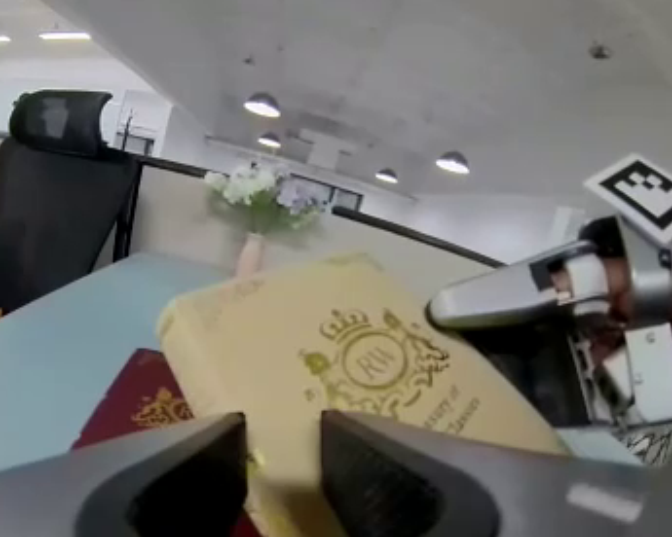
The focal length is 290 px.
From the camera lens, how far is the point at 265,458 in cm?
10.9

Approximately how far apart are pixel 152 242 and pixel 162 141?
4.725 m

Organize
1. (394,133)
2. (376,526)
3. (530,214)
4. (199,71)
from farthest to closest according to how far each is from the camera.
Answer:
1. (394,133)
2. (530,214)
3. (199,71)
4. (376,526)

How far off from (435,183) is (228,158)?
4.905 m

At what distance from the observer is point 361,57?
3.926 meters

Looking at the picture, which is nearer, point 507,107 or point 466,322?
point 466,322

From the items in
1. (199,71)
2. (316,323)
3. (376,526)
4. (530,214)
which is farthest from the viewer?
(530,214)

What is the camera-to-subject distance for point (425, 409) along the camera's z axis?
147mm

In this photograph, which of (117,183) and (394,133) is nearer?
(117,183)

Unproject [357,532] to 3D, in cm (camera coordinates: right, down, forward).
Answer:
(1.2, 9.7, 8.8)

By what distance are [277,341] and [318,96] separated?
6.288m

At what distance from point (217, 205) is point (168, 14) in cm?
354.3

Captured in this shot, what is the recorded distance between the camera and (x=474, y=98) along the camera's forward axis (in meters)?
4.147

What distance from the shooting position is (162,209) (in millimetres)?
699

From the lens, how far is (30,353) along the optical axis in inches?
8.47

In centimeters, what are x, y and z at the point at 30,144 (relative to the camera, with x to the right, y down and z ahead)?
(-78.6, -34.1, 47.4)

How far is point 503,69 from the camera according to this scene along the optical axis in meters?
3.285

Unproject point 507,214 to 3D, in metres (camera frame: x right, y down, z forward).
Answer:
(3.059, -0.930, 4.977)

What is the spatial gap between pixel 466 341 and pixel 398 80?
525.2cm

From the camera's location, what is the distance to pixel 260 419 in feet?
0.382

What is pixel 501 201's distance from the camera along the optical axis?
5133 mm

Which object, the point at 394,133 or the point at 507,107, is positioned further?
the point at 394,133

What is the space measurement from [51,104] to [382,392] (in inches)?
36.33
